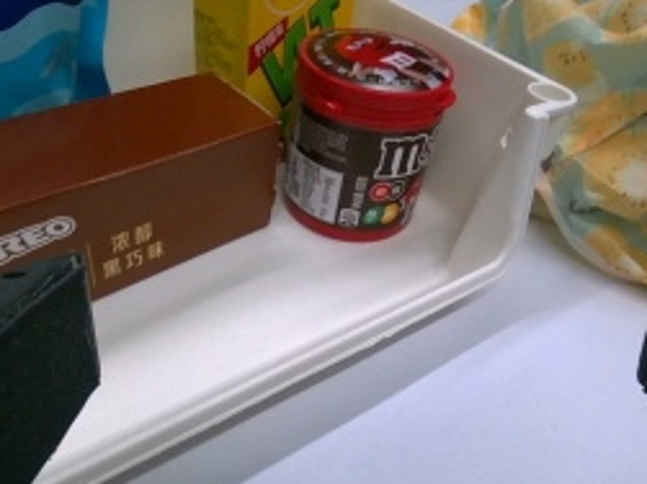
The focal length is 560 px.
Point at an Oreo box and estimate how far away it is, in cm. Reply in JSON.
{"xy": [6, 196], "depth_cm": 17.0}
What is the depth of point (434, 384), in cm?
20.8
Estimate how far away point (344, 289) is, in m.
0.237
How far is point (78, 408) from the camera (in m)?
0.088
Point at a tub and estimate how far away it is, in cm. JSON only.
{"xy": [367, 137], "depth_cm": 22.2}
